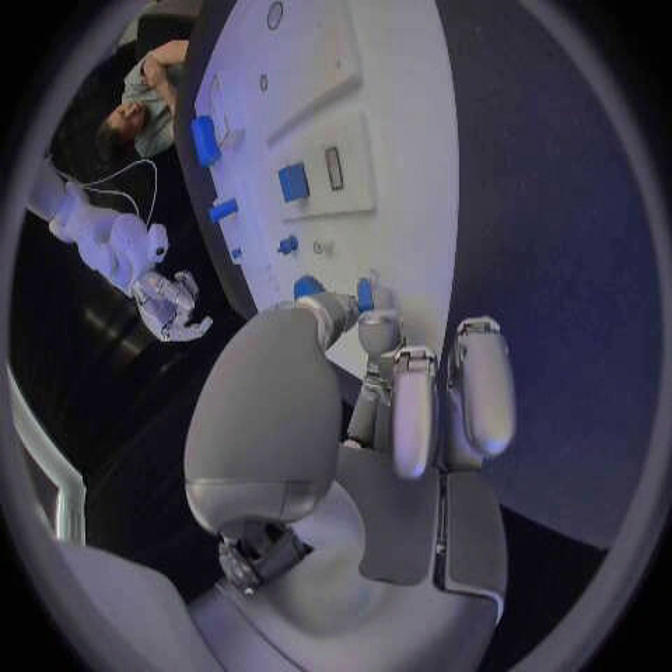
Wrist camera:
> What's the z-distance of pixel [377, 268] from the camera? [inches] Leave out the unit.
5.6
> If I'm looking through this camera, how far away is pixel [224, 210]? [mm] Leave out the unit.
204
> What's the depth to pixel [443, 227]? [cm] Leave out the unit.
9.3
